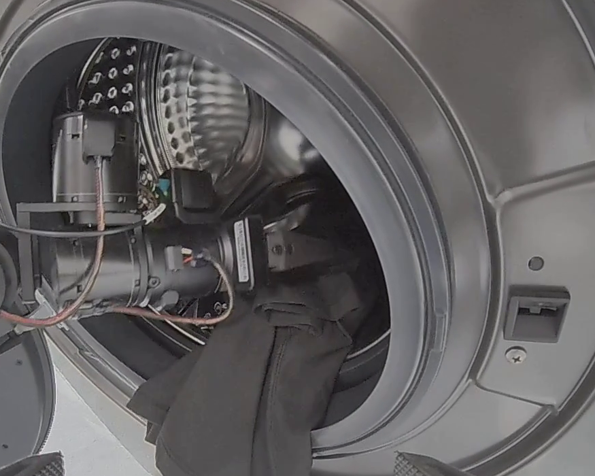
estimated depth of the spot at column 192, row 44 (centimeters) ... 11
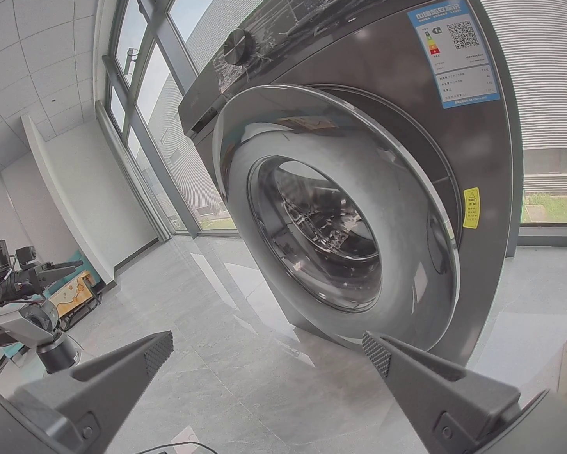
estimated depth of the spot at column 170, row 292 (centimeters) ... 143
